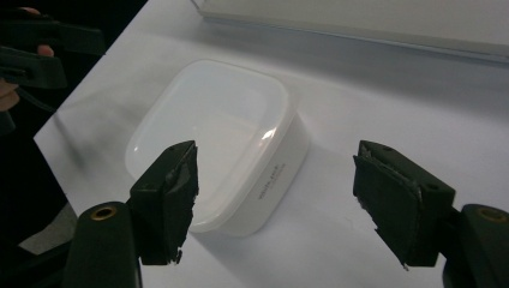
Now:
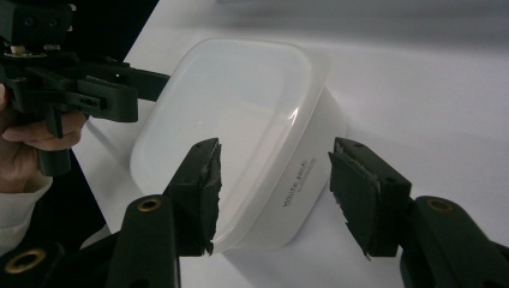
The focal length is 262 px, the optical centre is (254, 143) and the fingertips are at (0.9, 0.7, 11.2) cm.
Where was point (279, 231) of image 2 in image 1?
[254, 217]
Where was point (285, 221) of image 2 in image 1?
[258, 210]
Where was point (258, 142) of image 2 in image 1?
[244, 147]
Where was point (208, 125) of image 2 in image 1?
[200, 131]
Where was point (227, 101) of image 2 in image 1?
[218, 113]
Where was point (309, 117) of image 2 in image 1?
[284, 132]
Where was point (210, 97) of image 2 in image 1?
[203, 108]
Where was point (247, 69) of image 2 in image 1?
[237, 89]
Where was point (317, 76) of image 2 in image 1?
[292, 103]
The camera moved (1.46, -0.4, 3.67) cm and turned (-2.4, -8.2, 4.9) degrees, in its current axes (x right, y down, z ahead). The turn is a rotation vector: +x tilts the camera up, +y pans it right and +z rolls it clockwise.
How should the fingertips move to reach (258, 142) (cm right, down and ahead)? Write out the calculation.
Match in image 1: (244, 147)
Lens distortion: small
With the camera's turn undone = (244, 147) rotated by (2.4, 8.2, -4.9) degrees = (281, 135)
Disparity in x = 281 − 258 = 23 px
Pixels from centre = 281 − 254 = 27 px
Depth = (focal length × move right − pixels from centre × move ahead) ÷ disparity = (262 × 1.46 − 27 × 3.67) ÷ 23 = (382.52 − 99.09) ÷ 23 = 283.43 ÷ 23 = 12.3 cm
Right of the camera = (x − centre x) × depth ÷ focal length = (258 − 254) × 12.3 ÷ 262 = 0.2 cm
Down from the camera = (y − centre y) × depth ÷ focal length = (142 − 143) × 12.3 ÷ 262 = 0.0 cm
Offset = (right, down, depth) − fingertips = (0.2, 0.0, 12.3) − (0.9, 0.7, 11.2) = (-0.7, -0.7, 1.1) cm
Between the fingers? maybe
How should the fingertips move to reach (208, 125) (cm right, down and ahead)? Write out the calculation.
Match in image 1: (200, 131)
Lens distortion: small
With the camera's turn undone = (200, 131) rotated by (2.4, 8.2, -4.9) degrees = (237, 123)
Disparity in x = 237 − 208 = 29 px
Pixels from centre = 237 − 254 = -17 px
Depth = (focal length × move right − pixels from centre × move ahead) ÷ disparity = (262 × 1.46 − (-17) × 3.67) ÷ 29 = (382.52 − (-62.39)) ÷ 29 = 444.91 ÷ 29 = 15.3 cm
Right of the camera = (x − centre x) × depth ÷ focal length = (208 − 254) × 15.3 ÷ 262 = -2.7 cm
Down from the camera = (y − centre y) × depth ÷ focal length = (125 − 143) × 15.3 ÷ 262 = -1.1 cm
Offset = (right, down, depth) − fingertips = (-2.7, -1.1, 15.3) − (0.9, 0.7, 11.2) = (-3.6, -1.8, 4.1) cm
Between the fingers? no
